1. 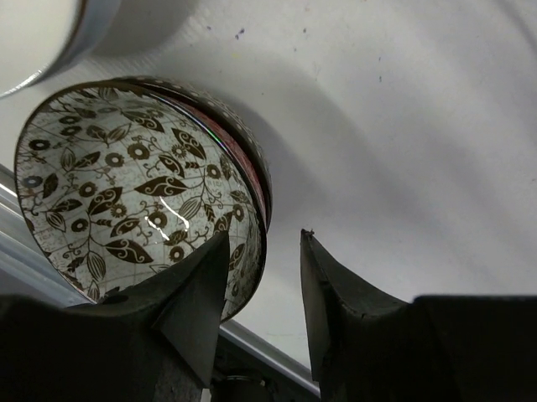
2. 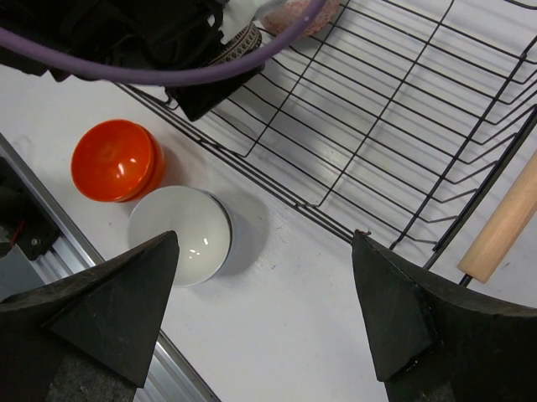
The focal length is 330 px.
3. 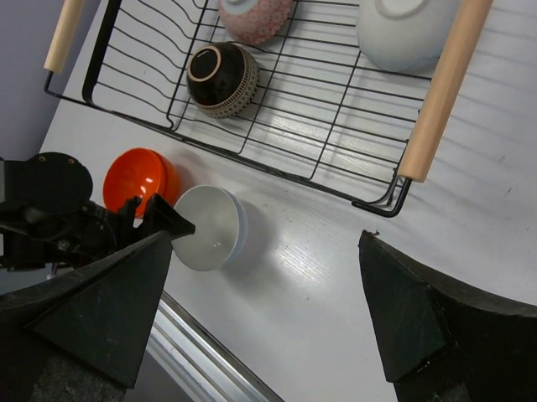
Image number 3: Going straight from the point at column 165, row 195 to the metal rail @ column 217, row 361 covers 10.3 inches.
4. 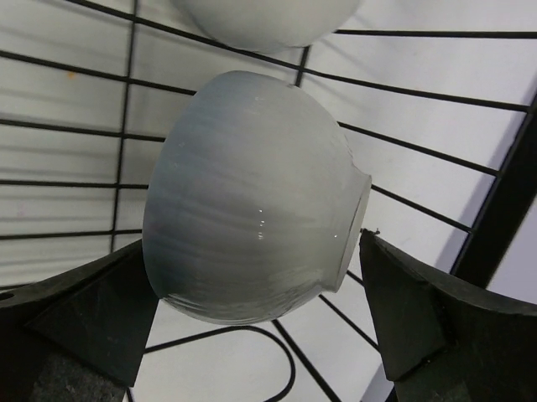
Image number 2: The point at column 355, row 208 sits 16.3 inches from the camera.
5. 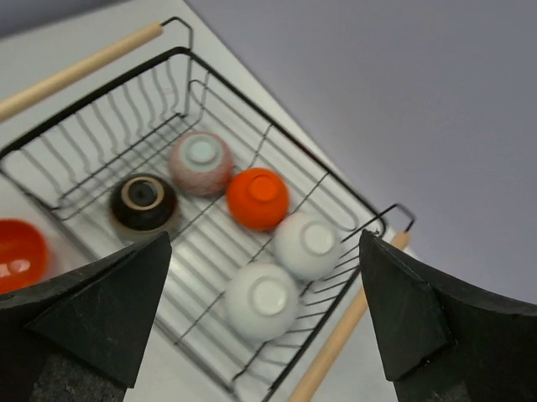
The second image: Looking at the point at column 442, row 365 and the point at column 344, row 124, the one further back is the point at column 344, row 124.
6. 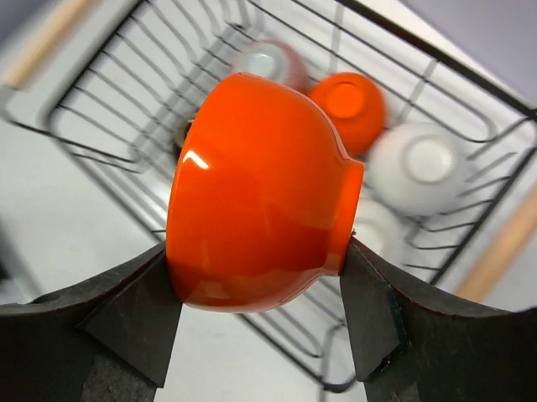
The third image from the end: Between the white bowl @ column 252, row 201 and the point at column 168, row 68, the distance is 4.8 inches.
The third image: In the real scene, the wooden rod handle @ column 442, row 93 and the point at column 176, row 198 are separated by 16.8 inches, point to point.
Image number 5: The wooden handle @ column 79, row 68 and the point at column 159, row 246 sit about 14.8 inches from each other.
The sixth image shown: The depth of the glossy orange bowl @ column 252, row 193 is 4.2 inches.
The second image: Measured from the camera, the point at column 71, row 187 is 21.0 inches away.
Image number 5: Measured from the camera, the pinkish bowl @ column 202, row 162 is 20.7 inches away.
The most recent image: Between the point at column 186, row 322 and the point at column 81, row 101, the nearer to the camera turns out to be the point at column 186, row 322.
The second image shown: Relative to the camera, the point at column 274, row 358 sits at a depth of 16.6 inches.
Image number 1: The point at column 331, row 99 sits 7.2 inches from the camera.
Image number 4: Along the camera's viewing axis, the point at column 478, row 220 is 5.5 inches out.
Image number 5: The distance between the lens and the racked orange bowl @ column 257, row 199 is 20.6 inches.
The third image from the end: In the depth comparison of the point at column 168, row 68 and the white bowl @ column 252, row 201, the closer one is the white bowl @ column 252, row 201.
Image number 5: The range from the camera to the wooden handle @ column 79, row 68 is 15.9 inches.
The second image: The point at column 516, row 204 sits 7.9 inches from the camera.
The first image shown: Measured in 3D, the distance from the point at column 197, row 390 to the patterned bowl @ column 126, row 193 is 4.7 inches.
